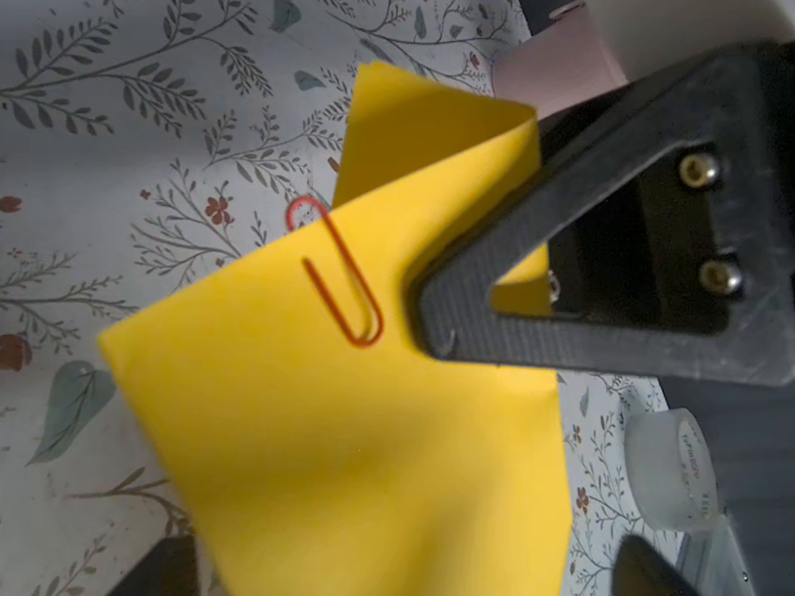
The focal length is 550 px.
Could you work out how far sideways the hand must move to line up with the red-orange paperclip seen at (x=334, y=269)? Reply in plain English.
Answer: 0.011 m left, roughly.
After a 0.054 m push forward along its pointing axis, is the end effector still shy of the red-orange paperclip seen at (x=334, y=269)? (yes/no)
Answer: No
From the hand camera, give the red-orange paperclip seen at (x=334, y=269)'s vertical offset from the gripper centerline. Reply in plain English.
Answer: Target offset 0.041 m up.
